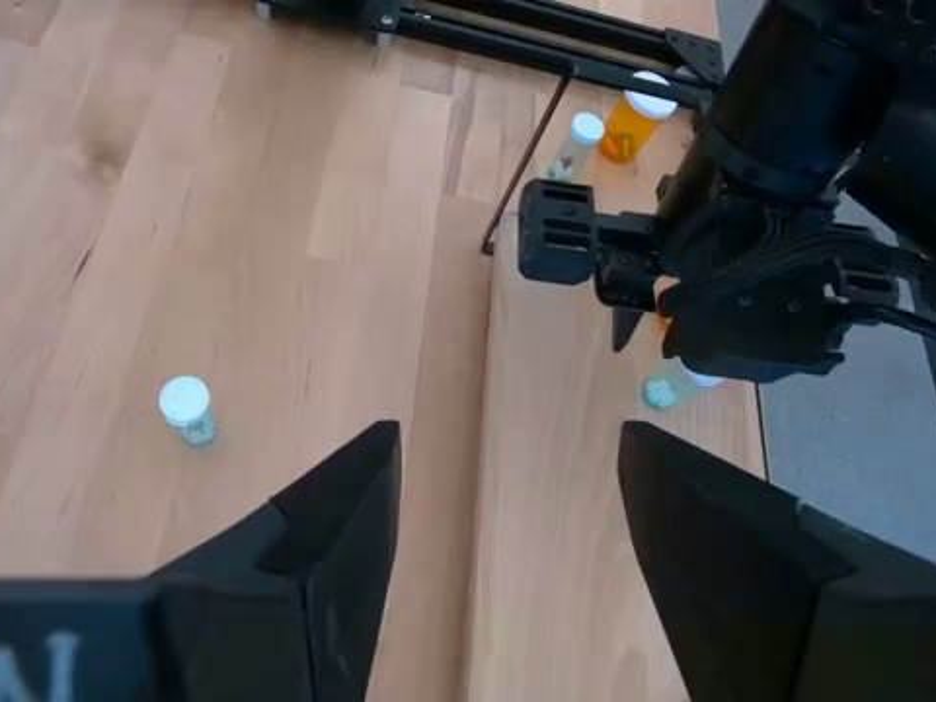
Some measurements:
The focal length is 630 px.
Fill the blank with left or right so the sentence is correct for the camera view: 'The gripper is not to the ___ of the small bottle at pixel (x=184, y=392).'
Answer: left
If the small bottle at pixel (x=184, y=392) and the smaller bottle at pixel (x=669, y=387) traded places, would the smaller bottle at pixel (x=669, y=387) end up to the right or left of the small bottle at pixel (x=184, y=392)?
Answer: left
